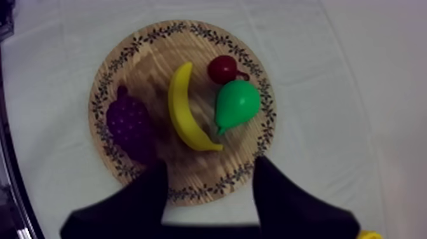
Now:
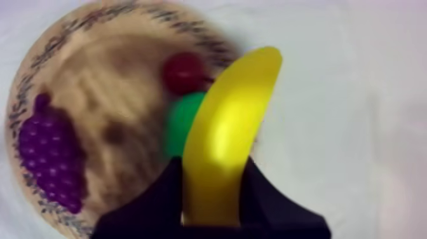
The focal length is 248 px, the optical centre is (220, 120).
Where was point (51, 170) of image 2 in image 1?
[134, 135]
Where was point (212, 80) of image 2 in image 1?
[244, 74]
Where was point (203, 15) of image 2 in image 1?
[231, 32]
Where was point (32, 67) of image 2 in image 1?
[110, 68]
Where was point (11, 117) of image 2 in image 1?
[94, 102]
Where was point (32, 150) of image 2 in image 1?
[120, 122]
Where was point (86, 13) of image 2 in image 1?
[149, 31]
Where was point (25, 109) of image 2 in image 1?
[106, 97]
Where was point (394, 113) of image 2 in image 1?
[378, 94]
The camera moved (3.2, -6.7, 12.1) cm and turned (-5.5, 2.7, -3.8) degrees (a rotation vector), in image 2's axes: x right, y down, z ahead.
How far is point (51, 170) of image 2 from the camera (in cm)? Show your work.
Match in image 1: (134, 135)
Lens distortion: too large to triangulate
Estimated depth ≈ 19.6 cm
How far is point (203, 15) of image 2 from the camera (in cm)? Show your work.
Match in image 1: (231, 32)
Lens distortion: too large to triangulate
Estimated depth ≈ 27.5 cm
